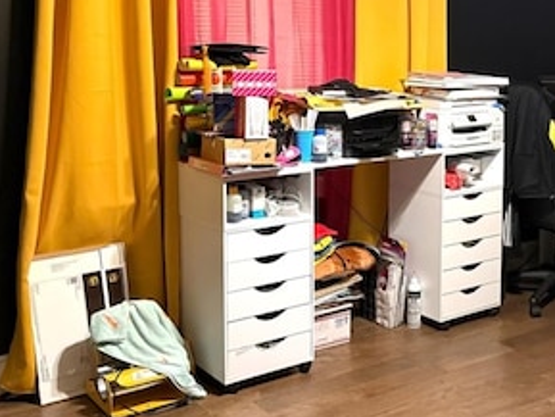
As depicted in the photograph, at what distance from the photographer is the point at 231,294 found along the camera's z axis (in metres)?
3.38

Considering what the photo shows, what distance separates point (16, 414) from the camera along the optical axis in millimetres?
3400

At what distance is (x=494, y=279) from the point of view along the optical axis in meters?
4.10

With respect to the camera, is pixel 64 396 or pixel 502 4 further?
pixel 502 4

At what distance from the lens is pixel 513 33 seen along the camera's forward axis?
464 cm

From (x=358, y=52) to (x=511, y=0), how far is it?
3.59ft

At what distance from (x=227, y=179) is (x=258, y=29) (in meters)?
0.83

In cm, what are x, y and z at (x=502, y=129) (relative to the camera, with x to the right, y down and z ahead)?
(102, -35, 397)

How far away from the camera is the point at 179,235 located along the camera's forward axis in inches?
146

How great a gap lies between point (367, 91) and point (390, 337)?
1079mm

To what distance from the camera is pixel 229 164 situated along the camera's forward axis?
329 cm

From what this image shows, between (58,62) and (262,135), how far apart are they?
31.1 inches

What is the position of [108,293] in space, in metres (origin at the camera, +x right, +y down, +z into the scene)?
(-0.63, 0.31, 3.57)

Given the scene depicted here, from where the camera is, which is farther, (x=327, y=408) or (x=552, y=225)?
(x=552, y=225)

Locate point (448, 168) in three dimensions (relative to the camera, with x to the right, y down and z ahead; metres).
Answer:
(0.77, -0.18, 3.99)

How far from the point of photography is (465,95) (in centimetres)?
387

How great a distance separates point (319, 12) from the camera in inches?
156

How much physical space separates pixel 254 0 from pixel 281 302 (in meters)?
1.26

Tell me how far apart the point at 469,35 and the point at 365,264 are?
1385mm

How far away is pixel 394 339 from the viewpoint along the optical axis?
3.93m
